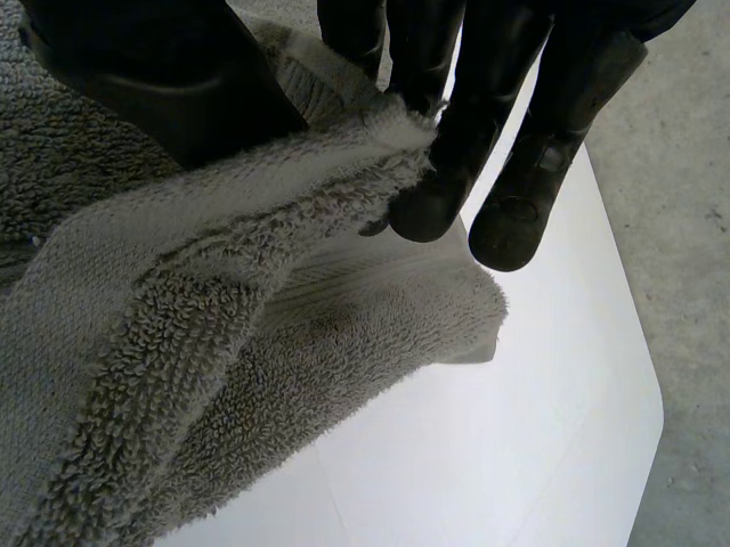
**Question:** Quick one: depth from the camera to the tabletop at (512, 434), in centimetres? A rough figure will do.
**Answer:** Depth: 28 centimetres.

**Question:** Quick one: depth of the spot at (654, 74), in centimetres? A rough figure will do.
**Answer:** Depth: 52 centimetres.

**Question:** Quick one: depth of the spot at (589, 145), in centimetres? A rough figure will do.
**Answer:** Depth: 58 centimetres.

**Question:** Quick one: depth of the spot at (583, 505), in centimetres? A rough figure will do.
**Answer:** Depth: 34 centimetres.

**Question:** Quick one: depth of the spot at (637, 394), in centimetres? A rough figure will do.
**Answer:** Depth: 50 centimetres.

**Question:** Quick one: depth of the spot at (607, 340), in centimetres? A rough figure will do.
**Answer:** Depth: 46 centimetres.

